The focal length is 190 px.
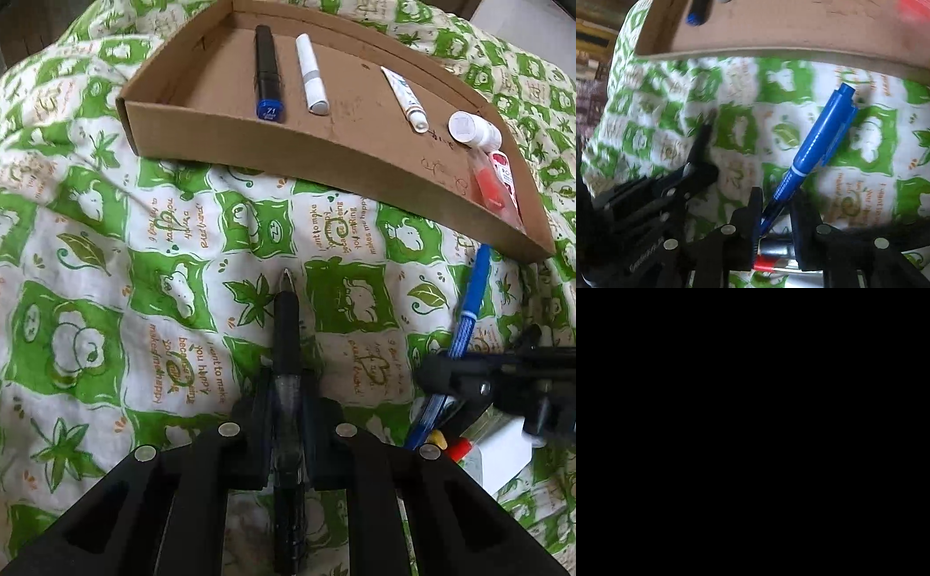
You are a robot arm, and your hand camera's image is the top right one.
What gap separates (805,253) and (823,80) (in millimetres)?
87

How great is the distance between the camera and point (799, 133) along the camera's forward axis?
0.11 metres

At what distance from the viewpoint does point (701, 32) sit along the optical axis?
0.15 metres

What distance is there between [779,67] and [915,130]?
0.289ft

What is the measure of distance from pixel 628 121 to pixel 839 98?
0.738 feet

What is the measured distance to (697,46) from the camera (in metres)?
0.15

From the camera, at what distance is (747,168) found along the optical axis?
130mm

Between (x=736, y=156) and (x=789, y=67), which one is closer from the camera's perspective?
(x=789, y=67)

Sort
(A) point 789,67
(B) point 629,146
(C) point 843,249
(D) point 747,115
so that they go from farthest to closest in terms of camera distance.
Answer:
(B) point 629,146 → (D) point 747,115 → (A) point 789,67 → (C) point 843,249

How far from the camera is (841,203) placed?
92 millimetres

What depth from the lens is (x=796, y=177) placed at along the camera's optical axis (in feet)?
0.30

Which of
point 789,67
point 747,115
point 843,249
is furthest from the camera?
point 747,115

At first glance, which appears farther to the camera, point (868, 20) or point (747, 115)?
point (747, 115)

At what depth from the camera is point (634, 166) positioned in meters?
0.19

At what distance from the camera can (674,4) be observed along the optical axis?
16.4cm

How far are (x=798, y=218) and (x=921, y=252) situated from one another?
0.08 m

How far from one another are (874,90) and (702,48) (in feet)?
0.45

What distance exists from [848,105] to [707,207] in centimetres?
13.2

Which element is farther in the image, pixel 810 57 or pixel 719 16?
pixel 719 16

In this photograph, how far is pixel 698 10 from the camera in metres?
0.13

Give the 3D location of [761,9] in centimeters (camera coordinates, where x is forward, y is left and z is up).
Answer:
(11.1, -0.3, 9.6)

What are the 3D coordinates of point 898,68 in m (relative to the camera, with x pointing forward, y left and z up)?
(0.057, -0.059, 0.032)

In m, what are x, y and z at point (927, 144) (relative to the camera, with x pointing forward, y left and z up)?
(0.064, -0.084, -0.001)
